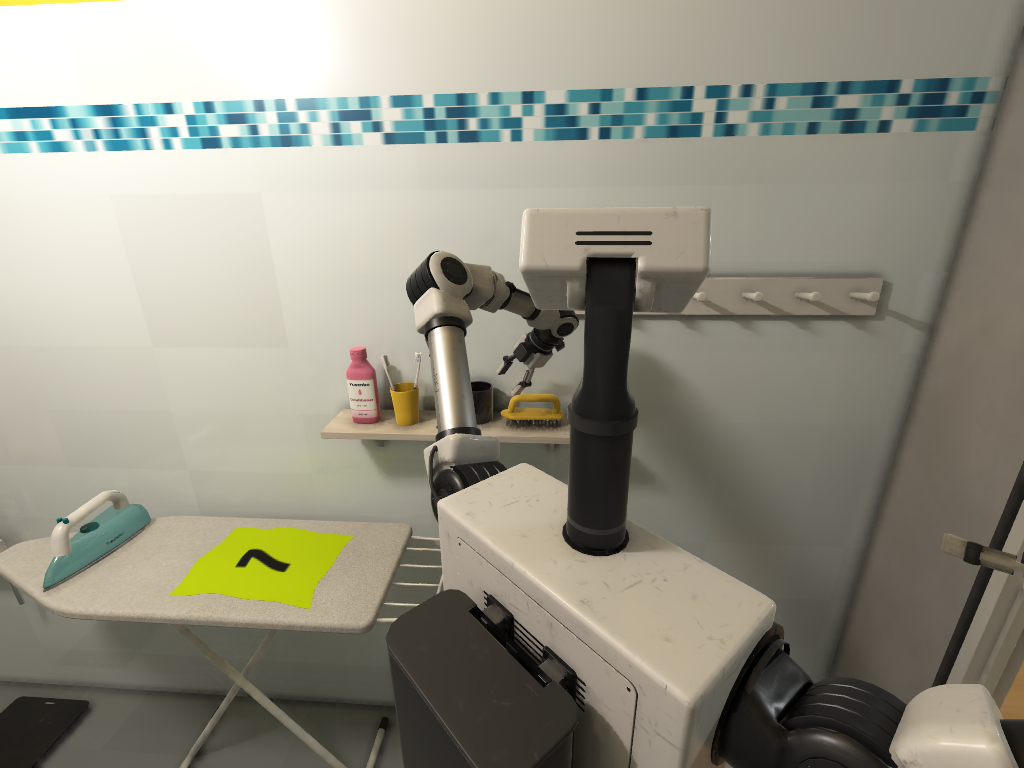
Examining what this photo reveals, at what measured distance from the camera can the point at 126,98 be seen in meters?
1.141

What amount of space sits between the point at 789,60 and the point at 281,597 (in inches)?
65.58

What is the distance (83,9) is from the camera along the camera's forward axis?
3.551 ft

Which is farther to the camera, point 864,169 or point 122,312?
point 122,312

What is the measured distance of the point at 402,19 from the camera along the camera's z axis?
1.044m

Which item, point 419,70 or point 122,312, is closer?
point 419,70

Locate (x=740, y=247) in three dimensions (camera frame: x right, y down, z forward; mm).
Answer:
(548, -327, 1155)

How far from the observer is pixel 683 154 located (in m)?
1.095

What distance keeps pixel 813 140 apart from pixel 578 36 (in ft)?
1.852

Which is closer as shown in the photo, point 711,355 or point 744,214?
point 744,214

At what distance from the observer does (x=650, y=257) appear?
14.73 inches

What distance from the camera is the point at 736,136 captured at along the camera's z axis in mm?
1075

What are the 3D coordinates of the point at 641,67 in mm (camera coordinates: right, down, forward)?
(280, -684, 1042)

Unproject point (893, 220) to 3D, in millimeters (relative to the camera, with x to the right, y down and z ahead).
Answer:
(879, -377, 1110)

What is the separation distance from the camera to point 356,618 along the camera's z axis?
110.6cm

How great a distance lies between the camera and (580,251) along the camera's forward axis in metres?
0.384

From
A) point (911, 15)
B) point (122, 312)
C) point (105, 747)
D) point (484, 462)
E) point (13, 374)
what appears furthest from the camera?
point (105, 747)

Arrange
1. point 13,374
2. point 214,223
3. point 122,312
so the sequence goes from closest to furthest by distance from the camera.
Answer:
point 214,223, point 122,312, point 13,374

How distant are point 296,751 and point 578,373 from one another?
5.373 ft

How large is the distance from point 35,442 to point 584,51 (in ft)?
6.355

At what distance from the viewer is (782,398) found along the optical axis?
1279 mm

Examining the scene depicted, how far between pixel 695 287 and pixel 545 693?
0.360m

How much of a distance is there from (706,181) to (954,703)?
1049mm
